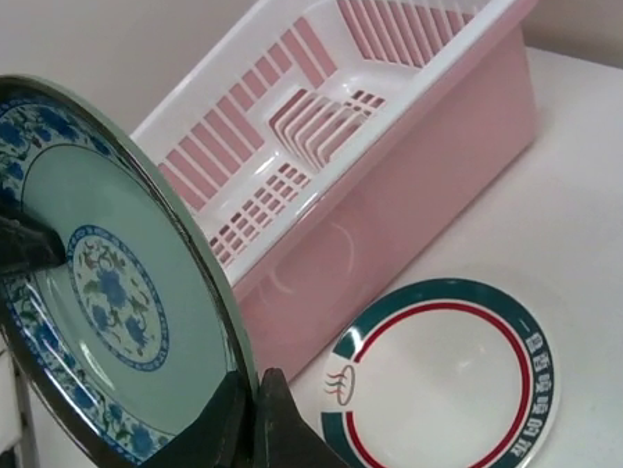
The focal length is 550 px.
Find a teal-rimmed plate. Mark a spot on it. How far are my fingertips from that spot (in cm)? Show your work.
Where the fingertips would meet: pixel (258, 381), depth ≈ 14.9 cm
Teal-rimmed plate: pixel (448, 383), depth ≈ 40.3 cm
Ahead = object depth − fingertip depth = 40.3 − 14.9 = 25.4 cm
Right of the fingertips ≈ 13.1 cm
Down from the fingertips ≈ 3.5 cm
Distance = √(ahead² + right² + down²) = √(25.4² + 13.1² + 3.5²) = 28.8 cm
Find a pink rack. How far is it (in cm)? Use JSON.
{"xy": [386, 127], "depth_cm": 35.5}
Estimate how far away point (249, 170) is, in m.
0.647
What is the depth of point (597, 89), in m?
0.455
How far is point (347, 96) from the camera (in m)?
0.635
